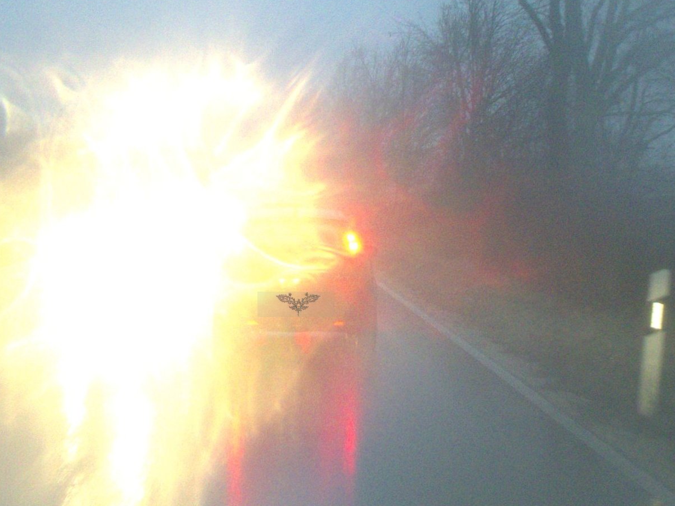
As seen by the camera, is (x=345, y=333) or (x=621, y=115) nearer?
(x=345, y=333)

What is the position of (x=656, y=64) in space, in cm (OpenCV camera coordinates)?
(504, -297, 3063)

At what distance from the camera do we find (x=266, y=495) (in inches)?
730

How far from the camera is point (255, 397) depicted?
18477 millimetres

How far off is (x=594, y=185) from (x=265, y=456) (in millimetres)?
13309

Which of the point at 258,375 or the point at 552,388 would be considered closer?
the point at 552,388

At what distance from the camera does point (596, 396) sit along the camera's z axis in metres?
15.4

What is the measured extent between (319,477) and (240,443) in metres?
0.83

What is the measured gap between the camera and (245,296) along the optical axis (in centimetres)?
1850

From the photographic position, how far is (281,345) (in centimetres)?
1854

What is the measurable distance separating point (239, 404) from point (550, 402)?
454cm

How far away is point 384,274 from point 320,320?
753 millimetres

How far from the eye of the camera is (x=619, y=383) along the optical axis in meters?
16.3

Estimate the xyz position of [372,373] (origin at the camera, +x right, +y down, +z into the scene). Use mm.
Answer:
(334, 1134, 18444)

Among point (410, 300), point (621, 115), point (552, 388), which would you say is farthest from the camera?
point (621, 115)

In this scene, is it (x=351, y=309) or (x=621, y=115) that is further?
(x=621, y=115)

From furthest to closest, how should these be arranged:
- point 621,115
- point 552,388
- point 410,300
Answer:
1. point 621,115
2. point 410,300
3. point 552,388

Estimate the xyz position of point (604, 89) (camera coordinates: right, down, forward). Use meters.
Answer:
(4.21, -2.55, 30.54)

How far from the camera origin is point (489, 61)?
59086 millimetres

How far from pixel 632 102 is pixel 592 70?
857mm

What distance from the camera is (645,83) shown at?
29899 millimetres

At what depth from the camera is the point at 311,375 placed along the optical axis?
1851 cm

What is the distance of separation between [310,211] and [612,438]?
637 cm
